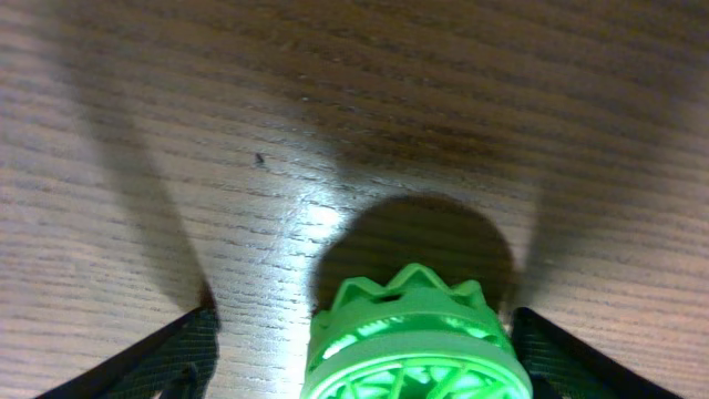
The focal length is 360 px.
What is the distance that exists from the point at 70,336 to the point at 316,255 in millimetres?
74

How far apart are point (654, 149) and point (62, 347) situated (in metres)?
0.154

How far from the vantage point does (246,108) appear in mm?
65

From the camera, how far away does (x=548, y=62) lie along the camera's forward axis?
62 millimetres

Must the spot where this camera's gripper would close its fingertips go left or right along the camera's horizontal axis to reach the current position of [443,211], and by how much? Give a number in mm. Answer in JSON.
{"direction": "right", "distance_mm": 20}

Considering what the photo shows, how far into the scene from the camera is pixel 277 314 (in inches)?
3.73

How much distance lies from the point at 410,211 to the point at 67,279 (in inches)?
3.31

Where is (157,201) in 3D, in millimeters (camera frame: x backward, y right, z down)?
(-75, -42, 0)

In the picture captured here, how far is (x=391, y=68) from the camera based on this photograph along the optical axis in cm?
6.2

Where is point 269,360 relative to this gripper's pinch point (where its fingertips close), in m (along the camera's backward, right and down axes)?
(-0.010, -0.025, 0.014)

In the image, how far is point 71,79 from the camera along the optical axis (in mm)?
62

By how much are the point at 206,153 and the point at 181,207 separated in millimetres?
15

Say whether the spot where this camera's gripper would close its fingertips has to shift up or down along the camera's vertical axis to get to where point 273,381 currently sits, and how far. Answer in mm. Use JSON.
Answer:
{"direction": "down", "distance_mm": 23}

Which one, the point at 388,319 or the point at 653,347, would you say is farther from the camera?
the point at 653,347

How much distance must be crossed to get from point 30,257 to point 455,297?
9.8 cm

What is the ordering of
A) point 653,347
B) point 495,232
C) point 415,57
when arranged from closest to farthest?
point 415,57 < point 495,232 < point 653,347

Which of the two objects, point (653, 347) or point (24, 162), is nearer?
point (24, 162)

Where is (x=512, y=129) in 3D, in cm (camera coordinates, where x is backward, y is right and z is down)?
(-6.9, 3.0, -1.4)

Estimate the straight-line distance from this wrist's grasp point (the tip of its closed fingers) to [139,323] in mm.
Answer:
57

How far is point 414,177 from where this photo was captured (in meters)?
0.074

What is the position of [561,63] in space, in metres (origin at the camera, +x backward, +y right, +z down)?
(-0.062, 0.036, -0.024)

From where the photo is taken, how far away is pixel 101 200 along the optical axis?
0.075 metres

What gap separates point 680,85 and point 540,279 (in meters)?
0.050

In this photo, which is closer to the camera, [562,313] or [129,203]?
[129,203]

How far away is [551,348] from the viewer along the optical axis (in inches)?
2.92

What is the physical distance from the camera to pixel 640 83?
65 millimetres

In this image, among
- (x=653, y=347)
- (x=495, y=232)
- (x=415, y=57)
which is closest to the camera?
(x=415, y=57)
